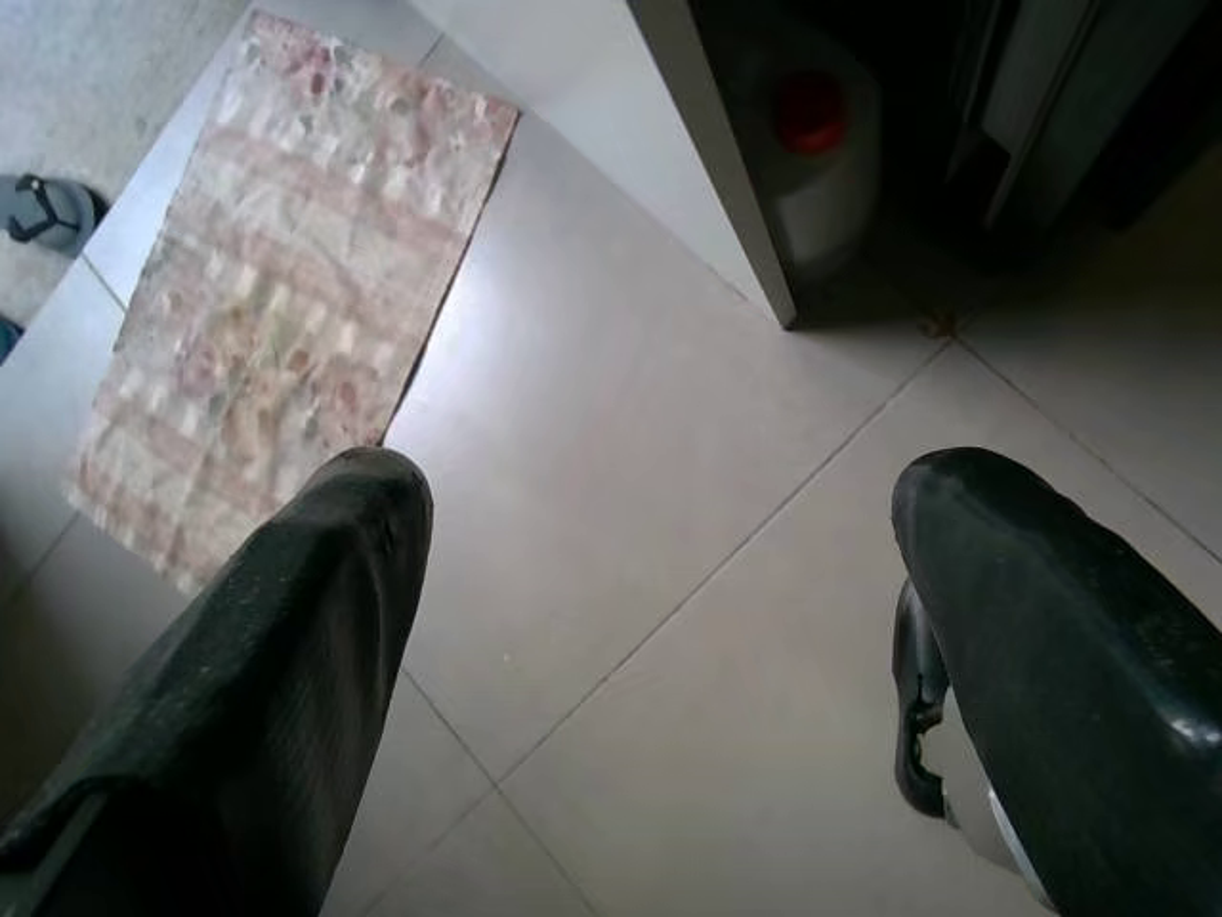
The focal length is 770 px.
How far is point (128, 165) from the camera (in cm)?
97.9
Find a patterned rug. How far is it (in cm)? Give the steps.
Position in the image: (329, 201)
Endpoints: (172, 578), (386, 61)
Size in the image = √((386 − 172)² + (578 − 61)²) = 560 px
True size ≈ 62.5 cm
Depth = focal length × true size / size in the image = 770 × 62.5 / 560 = 85.9 cm
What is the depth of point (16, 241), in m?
1.036
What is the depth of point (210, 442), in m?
0.871
